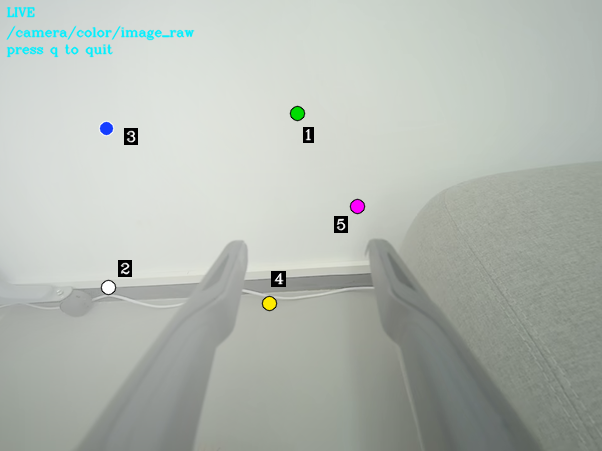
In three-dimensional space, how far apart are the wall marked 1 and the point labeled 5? approx. 18cm
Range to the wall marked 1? approx. 44cm
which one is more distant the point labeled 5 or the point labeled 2 the point labeled 2
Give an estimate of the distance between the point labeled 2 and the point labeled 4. approx. 34cm
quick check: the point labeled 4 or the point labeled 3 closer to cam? the point labeled 3
